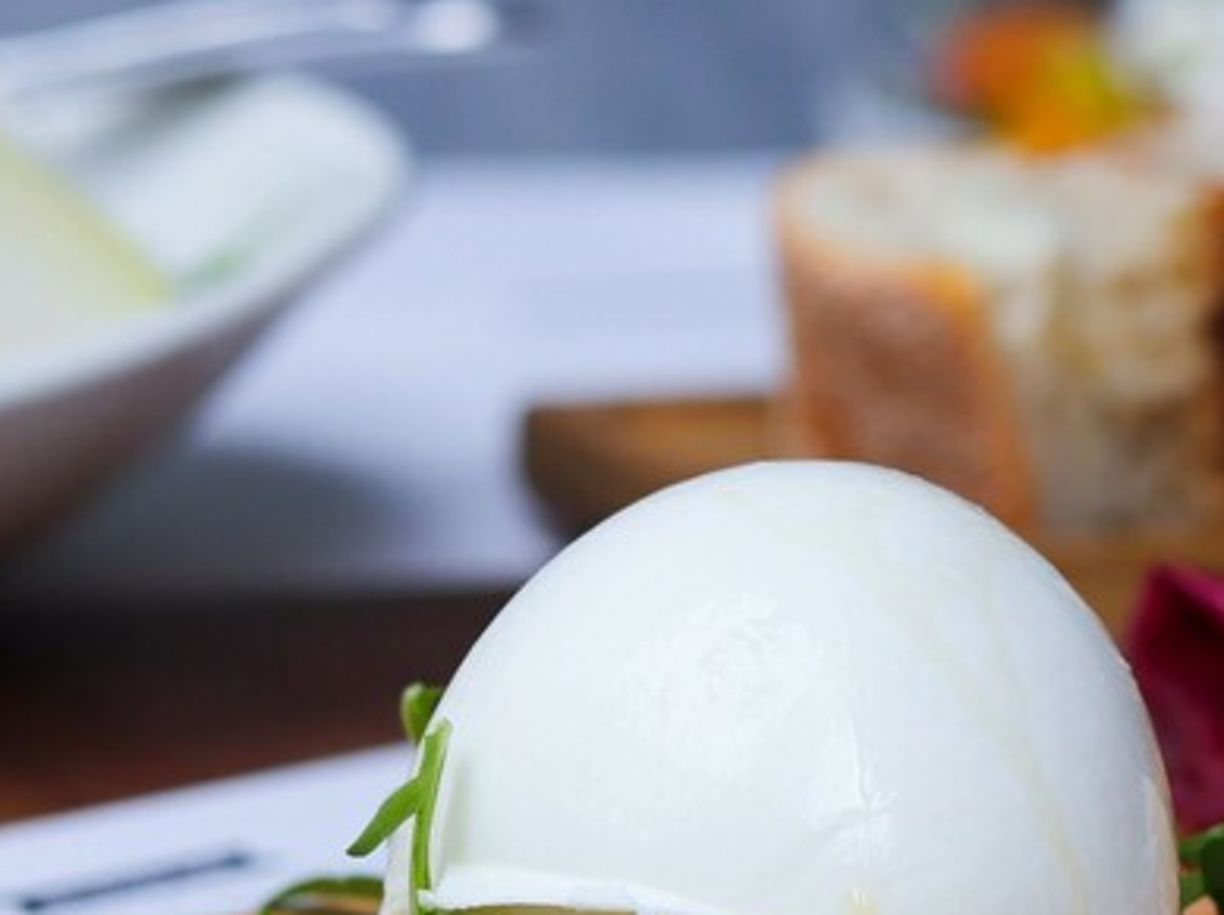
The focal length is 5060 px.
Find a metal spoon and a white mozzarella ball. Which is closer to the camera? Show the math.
Metal spoon: at (256, 36), depth ≈ 80.3 cm
White mozzarella ball: at (807, 809), depth ≈ 50.5 cm
Comparison: 50.5 < 80.3
Closer: white mozzarella ball
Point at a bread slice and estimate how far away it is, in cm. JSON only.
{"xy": [1033, 328], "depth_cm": 80.9}
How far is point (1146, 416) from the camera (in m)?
0.836
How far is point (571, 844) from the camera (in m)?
0.510
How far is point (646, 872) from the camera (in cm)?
50.7
